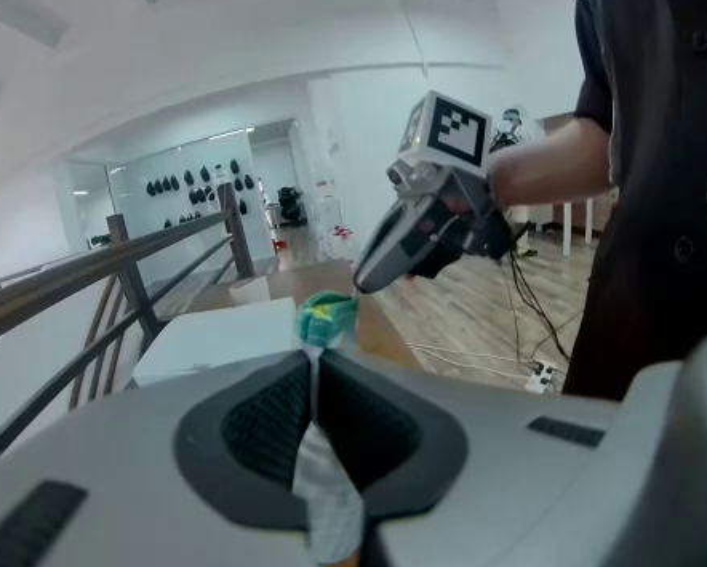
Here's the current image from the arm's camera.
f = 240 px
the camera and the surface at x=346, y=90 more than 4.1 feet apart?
yes
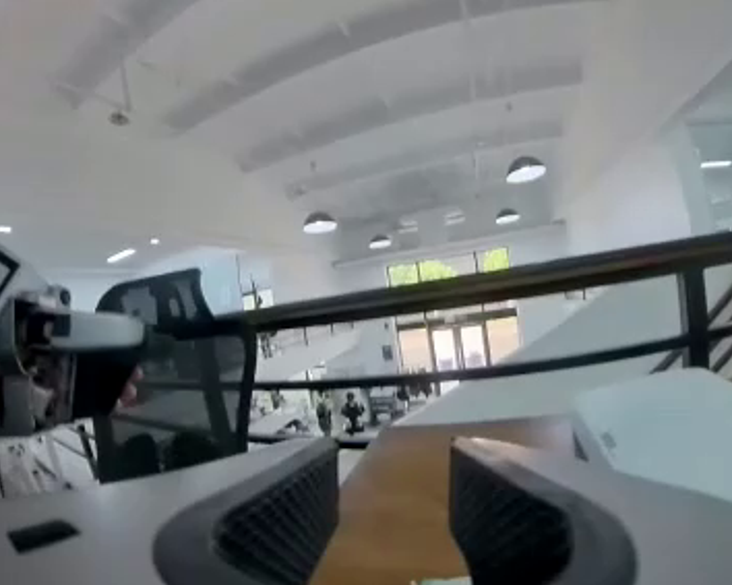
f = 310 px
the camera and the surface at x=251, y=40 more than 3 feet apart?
yes
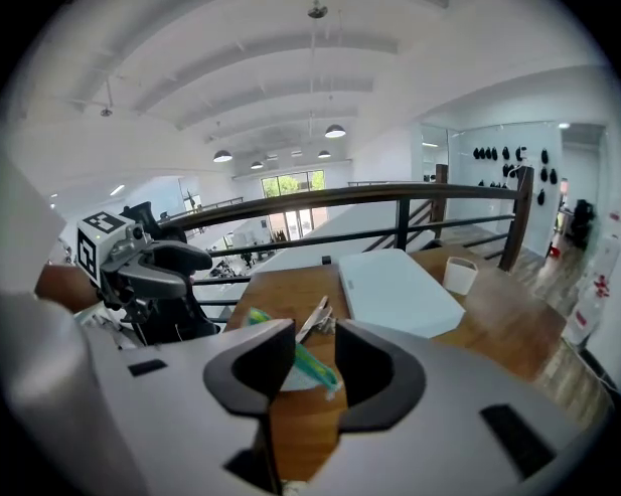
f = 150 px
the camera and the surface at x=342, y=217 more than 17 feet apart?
no
